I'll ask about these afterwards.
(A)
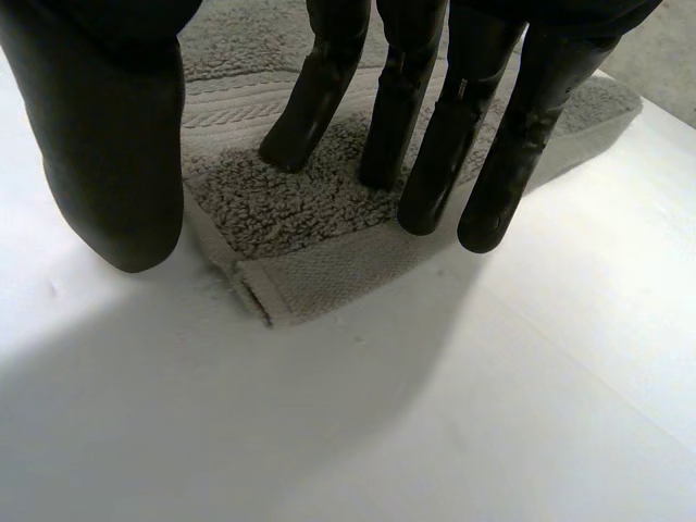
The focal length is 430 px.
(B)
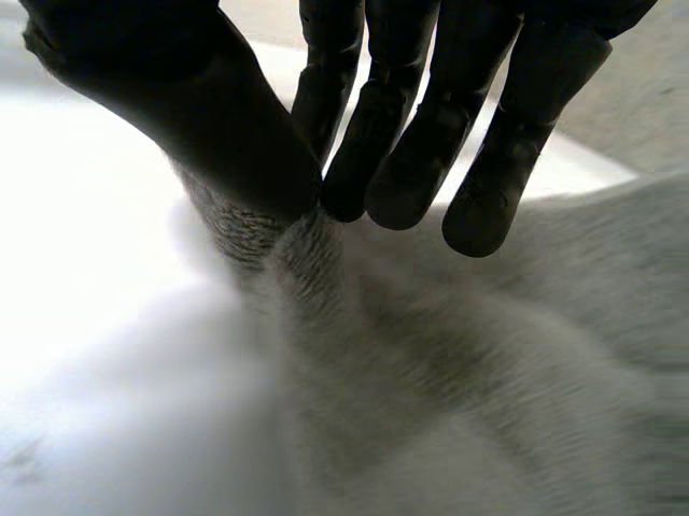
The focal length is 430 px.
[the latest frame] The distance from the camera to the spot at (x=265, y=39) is 581 millimetres.
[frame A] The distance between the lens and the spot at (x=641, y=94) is 533 millimetres.
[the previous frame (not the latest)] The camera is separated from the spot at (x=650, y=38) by 507 millimetres.
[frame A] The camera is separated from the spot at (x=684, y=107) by 517 millimetres.
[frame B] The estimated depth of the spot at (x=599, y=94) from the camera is 595 millimetres.
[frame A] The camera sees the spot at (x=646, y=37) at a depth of 509 millimetres.
